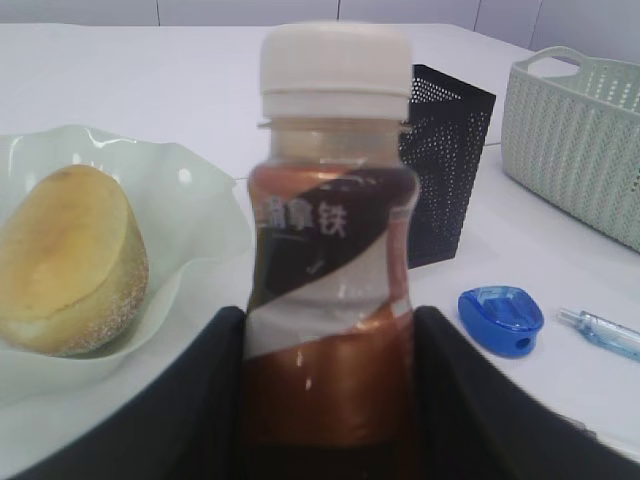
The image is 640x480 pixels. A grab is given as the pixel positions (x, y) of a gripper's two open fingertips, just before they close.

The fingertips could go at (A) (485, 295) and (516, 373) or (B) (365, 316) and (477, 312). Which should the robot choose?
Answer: A

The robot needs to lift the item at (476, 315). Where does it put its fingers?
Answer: [[434, 305], [554, 355]]

